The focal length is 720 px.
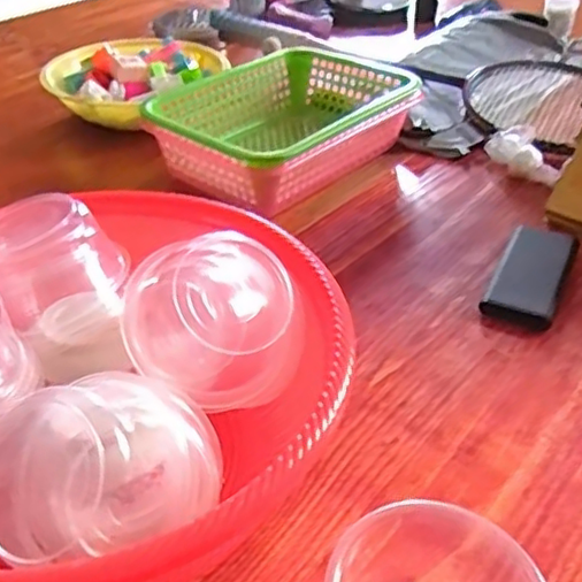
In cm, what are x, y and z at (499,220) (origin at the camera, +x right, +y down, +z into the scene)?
(23.0, -7.8, 79.4)

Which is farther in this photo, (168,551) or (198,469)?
(198,469)

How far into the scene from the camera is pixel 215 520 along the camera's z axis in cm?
34.6

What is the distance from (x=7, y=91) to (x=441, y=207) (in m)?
0.719

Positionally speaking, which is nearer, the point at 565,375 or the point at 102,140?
the point at 565,375

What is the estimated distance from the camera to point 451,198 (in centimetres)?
83.5

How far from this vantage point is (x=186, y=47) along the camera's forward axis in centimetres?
104.5

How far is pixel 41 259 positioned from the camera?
511 millimetres

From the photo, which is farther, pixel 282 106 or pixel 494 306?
pixel 282 106

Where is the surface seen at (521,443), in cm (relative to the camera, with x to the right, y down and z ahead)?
(17.1, 11.3, 53.8)

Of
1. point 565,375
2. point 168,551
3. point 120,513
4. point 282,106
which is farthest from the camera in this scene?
point 282,106

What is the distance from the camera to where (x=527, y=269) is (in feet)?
2.243

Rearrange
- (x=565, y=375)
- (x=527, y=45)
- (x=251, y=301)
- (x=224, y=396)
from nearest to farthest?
1. (x=224, y=396)
2. (x=251, y=301)
3. (x=565, y=375)
4. (x=527, y=45)

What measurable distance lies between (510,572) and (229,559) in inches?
6.95

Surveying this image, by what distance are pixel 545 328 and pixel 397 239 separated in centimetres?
19.0

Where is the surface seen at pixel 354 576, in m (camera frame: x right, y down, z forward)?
(0.039, 0.177, 0.447)

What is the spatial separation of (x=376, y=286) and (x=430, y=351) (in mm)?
101

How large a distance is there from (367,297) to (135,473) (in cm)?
33.0

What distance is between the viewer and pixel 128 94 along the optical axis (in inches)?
37.96

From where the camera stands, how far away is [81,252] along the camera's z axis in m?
0.520

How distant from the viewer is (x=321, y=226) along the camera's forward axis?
0.776 meters

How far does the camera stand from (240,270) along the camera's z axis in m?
0.541

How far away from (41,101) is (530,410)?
2.793ft
